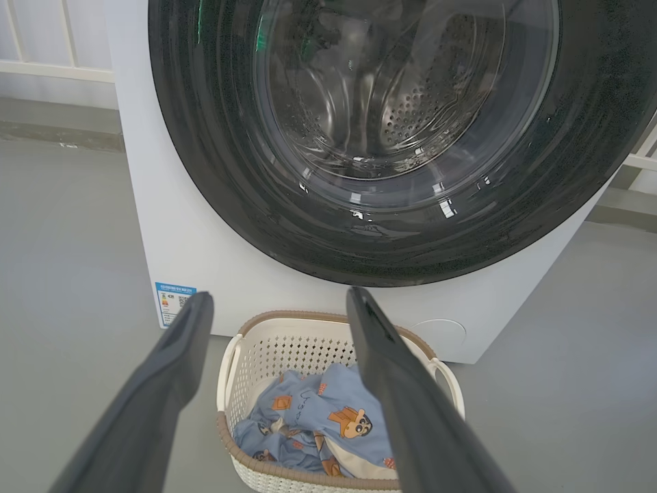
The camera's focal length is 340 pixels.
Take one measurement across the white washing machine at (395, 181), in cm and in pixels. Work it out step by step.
Actual size: about 51.2 cm
Endpoints: (132, 181), (606, 181)
Size in the image = 606 - 132 = 474 px
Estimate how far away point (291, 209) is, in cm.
39.4
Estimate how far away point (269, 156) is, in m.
0.379
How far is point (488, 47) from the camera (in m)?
0.337
